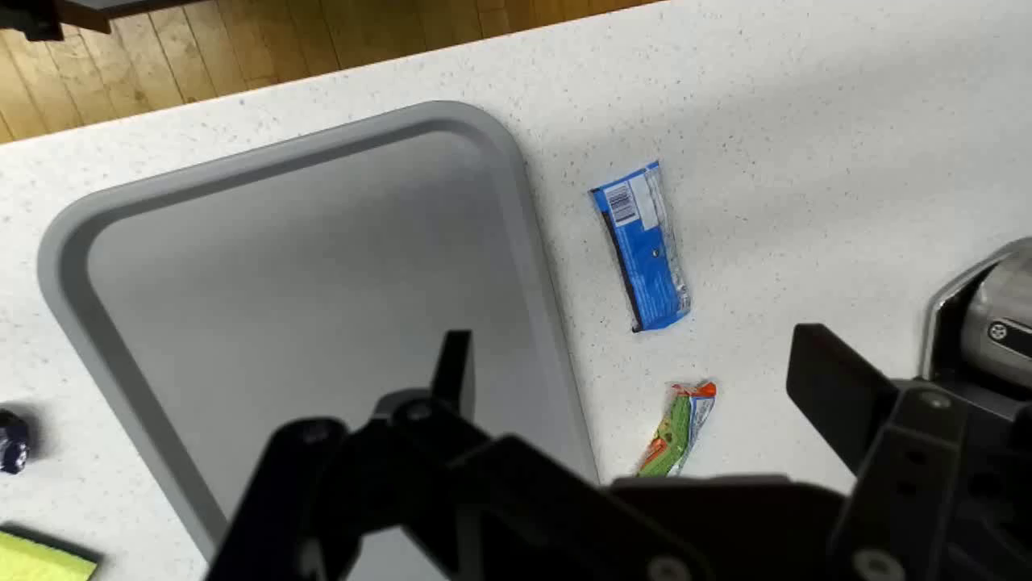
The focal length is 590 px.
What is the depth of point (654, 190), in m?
0.437
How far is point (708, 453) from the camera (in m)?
0.557
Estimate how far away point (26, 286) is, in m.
0.363
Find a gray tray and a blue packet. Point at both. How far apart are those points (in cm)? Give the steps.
Gray tray: pixel (263, 277), depth ~ 39.6 cm
Blue packet: pixel (629, 198), depth ~ 43.1 cm
Gap in the image plane ~ 25.9 cm
Depth gap = 43.1 - 39.6 = 3.5 cm
Distance = sqrt(gap in the image plane**2 + depth gap**2) = sqrt(25.9**2 + 3.5**2) = 26.1 cm
